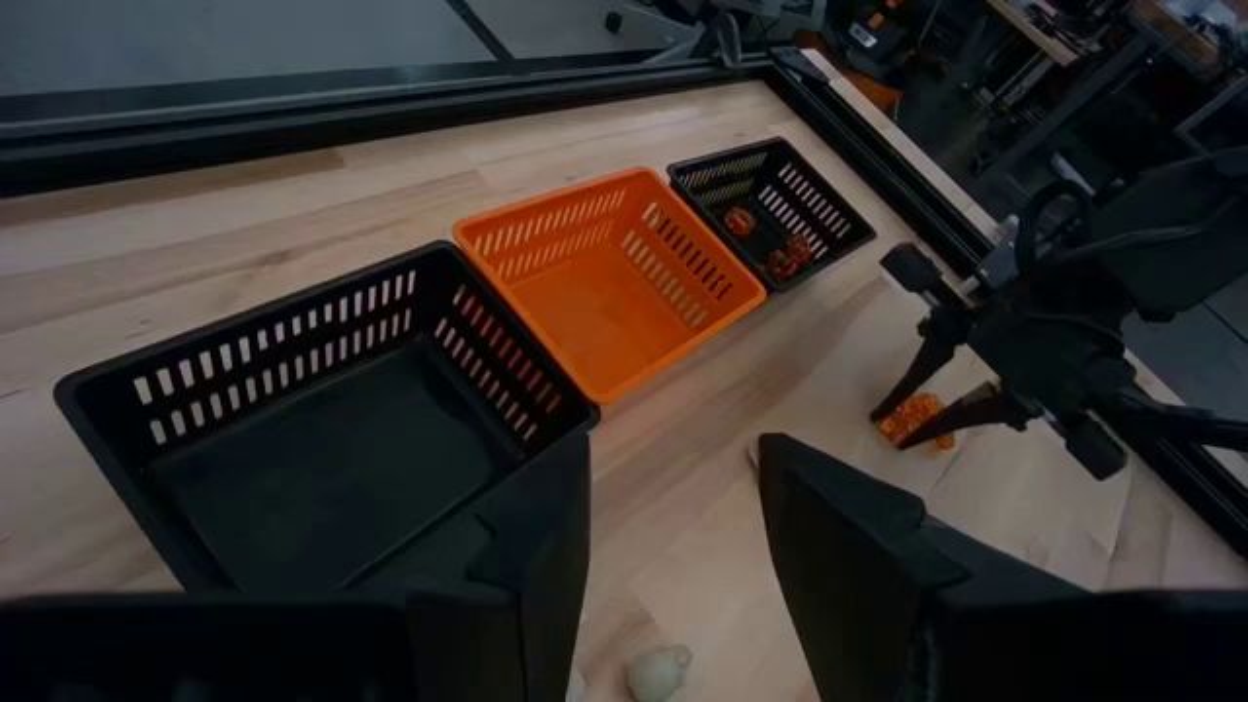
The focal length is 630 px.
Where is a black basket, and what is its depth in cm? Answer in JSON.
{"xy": [297, 431], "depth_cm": 27.0}
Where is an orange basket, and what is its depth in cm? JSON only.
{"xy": [626, 285], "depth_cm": 41.1}
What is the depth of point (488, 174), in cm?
41.6
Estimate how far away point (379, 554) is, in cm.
25.7
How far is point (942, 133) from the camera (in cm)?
300.8
